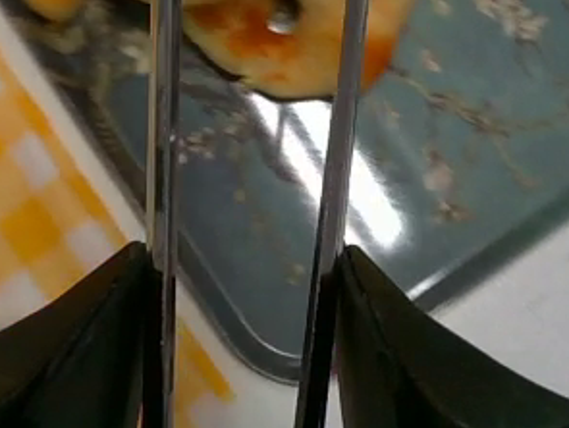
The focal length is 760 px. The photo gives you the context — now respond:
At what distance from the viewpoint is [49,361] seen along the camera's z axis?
0.088 metres

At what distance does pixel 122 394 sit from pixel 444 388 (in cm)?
5.4

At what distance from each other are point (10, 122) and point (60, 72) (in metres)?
0.035

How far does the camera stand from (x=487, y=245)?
377 mm

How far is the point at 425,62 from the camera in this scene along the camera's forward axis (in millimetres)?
379

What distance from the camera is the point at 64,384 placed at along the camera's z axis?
0.276 ft

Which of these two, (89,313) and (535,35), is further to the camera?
(535,35)

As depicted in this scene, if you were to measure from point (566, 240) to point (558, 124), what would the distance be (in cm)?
5.9

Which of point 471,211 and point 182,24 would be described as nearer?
point 182,24

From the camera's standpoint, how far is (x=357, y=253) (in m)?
0.138

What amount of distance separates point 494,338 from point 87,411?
1.033ft

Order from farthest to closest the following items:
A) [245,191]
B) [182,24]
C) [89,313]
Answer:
[245,191] → [182,24] → [89,313]

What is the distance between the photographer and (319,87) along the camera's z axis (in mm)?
360

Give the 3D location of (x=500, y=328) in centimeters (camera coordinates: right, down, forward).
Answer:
(10.7, 5.7, 38.0)

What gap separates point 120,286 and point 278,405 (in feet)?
0.878

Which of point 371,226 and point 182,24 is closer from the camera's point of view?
point 182,24

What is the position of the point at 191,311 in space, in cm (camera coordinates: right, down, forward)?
(-4.5, 4.7, 36.9)

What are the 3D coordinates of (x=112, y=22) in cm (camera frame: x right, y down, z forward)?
(-8.6, -9.6, 37.2)

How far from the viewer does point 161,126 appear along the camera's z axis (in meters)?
0.367

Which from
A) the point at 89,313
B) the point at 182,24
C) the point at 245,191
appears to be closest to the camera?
the point at 89,313

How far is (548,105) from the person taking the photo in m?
0.382

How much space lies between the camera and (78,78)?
370mm

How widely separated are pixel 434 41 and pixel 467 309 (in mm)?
136
